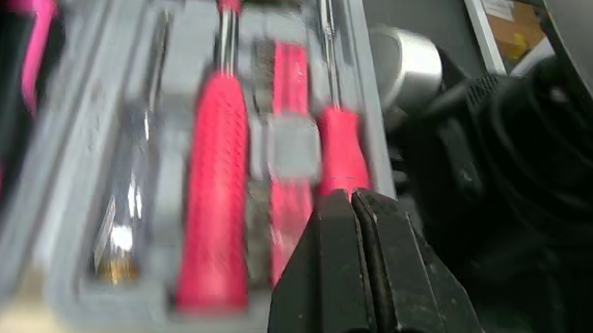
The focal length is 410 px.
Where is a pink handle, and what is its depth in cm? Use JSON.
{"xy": [214, 271], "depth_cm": 12.6}
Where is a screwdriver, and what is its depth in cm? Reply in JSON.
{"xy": [343, 164], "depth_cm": 15.5}
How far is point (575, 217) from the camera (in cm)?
21.2
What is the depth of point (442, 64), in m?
0.33
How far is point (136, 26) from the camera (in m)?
0.17
